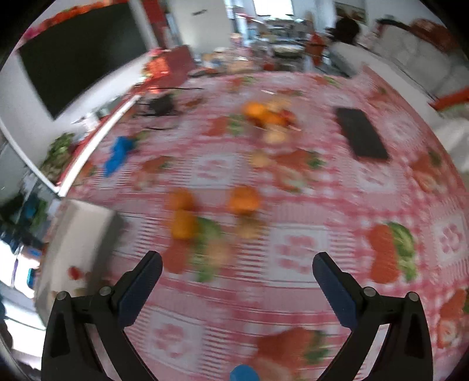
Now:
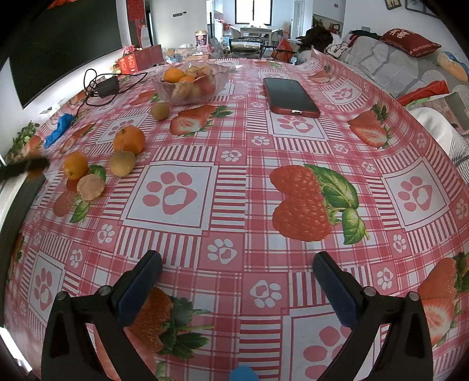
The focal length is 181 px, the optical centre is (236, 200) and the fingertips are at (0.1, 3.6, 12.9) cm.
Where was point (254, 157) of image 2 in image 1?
[352, 218]
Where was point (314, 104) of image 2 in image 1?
[382, 144]
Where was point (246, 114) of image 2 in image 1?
[335, 164]
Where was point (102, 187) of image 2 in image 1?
[224, 246]
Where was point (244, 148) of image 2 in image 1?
[344, 208]
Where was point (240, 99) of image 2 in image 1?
[323, 141]
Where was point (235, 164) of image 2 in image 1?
[342, 226]
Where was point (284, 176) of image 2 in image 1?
[375, 237]
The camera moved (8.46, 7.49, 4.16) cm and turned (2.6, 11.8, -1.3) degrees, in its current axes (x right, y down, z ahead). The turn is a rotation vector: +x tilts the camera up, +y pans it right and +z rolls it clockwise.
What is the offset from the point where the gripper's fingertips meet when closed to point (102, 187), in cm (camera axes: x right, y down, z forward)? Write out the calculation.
Same point in image 1: (224, 246)
Lens distortion: too large to triangulate
Estimated depth: about 14.2 cm
Right of the camera: about -13.1 cm
Down from the camera: about -1.2 cm
Offset = (right, down, depth) - fingertips = (-13.1, -1.2, 14.2) - (0.1, 3.6, 12.9) = (-13.2, -4.8, 1.3) cm
Between the fingers? no
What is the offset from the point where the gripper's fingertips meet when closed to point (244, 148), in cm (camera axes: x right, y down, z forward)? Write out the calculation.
Same point in image 1: (344, 208)
Lens distortion: large, but it mostly cancels out here
Corrected for the turn = (344, 208) rotated by (-2.6, -11.8, 1.3) degrees = (298, 217)
Disparity in y = 217 - 148 = 69 px
Pixels from centre = 217 - 200 = 17 px
Depth = (focal length * move down - pixels from centre * move ahead) / disparity = (181 * 7.49 - 17 * 4.16) / 69 = (1355.69 - 70.72) / 69 = 1284.97 / 69 = 18.6 cm
Right of the camera = (x - centre x) * depth / focal length = (244 - 236) * 18.6 / 181 = 0.8 cm
Down from the camera = (y - centre y) * depth / focal length = (148 - 200) * 18.6 / 181 = -5.3 cm
Offset = (right, down, depth) - fingertips = (0.8, -5.3, 18.6) - (0.1, 3.6, 12.9) = (0.7, -8.9, 5.7) cm
Between the fingers? no
